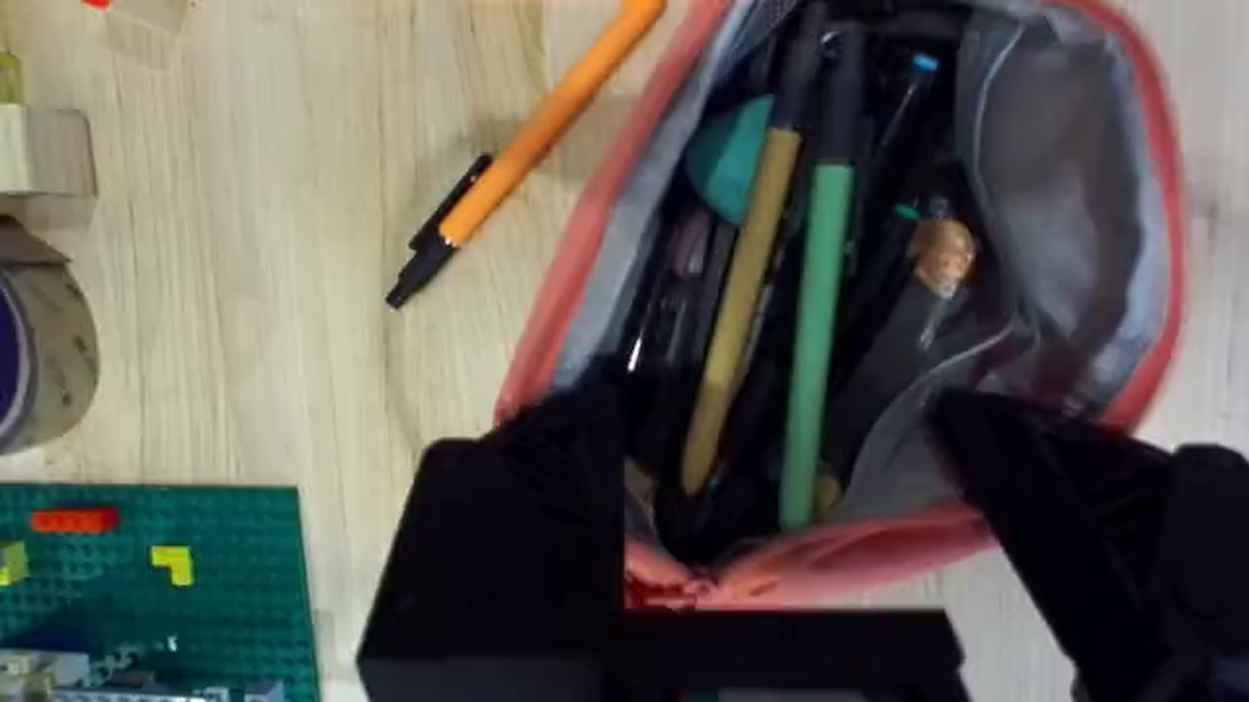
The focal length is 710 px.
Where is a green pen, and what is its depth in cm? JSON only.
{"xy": [818, 322], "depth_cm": 21.1}
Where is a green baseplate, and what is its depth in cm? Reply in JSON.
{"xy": [147, 585], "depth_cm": 29.7}
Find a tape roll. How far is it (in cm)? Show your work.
Location: (40, 351)
Edges: (49, 246), (49, 439)
Size in the image = 439 - 246 = 193 px
Real size ≈ 7.7 cm
Depth = focal length · real size / size in the image = 710 · 7.7 / 193 = 28.3 cm
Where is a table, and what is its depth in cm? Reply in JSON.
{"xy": [254, 312], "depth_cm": 27.5}
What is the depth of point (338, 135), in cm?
25.9
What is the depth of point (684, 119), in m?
0.201
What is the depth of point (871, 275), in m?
0.205
